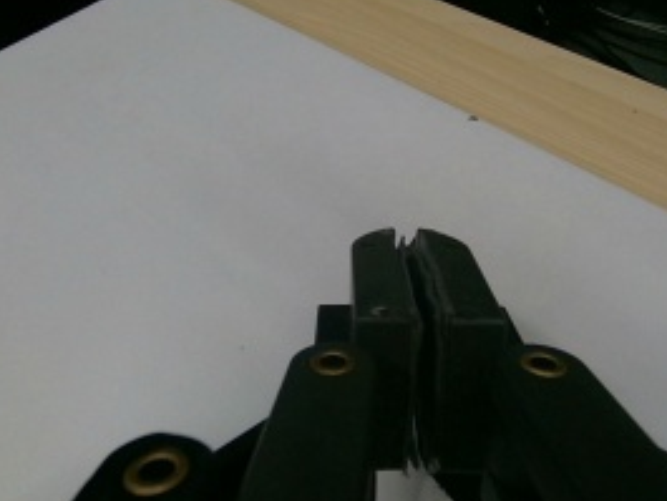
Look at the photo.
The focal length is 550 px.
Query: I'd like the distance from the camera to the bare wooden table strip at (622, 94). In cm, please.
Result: Approximately 25.4 centimetres.
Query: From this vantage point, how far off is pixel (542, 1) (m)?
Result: It's 1.161 metres away.
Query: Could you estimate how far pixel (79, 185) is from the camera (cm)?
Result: I'd estimate 20.7 centimetres.
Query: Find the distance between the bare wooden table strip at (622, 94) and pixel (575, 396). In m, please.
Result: It comes to 0.238 metres.
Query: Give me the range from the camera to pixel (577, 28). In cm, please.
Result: The depth is 130.6 centimetres.
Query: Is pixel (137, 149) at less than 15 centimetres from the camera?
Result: no
